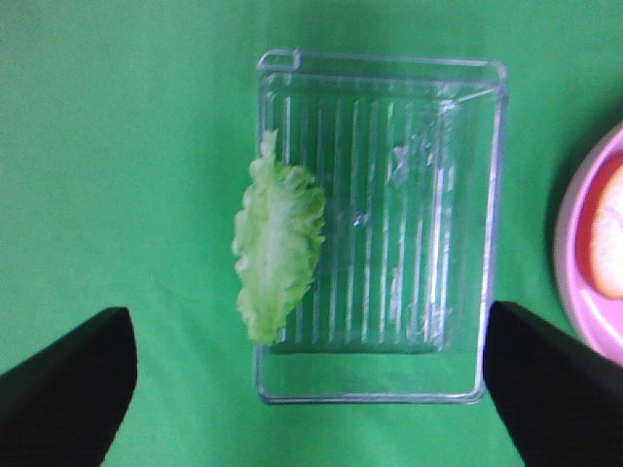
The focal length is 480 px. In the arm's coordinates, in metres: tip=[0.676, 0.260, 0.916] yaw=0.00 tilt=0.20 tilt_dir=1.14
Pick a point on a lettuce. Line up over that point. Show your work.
Lettuce: at (277, 238)
Spot straight below the gripper: (280, 210)
Offset right in the picture ≈ -0.002 m
Offset up in the picture ≈ -0.017 m
Picture right, in the arm's axes = (cos(yaw), sin(yaw)) = (cos(0.00), sin(0.00)) = (1.000, 0.000)
Picture up, in the arm's axes = (-sin(yaw), cos(yaw)) = (0.000, 1.000)
Move = offset right × picture right + offset up × picture up = -0.002 × (1.000, 0.000) + (-0.017) × (0.000, 1.000) = (-0.002, -0.017) m
Target = tip + move = (0.676, 0.260) + (-0.002, -0.017) = (0.674, 0.243) m
Length of the move = √((-0.002)² + (-0.017)²) = 0.017 m
Lined up before the move (within 0.02 m)? 0.017 < 0.02, so yes
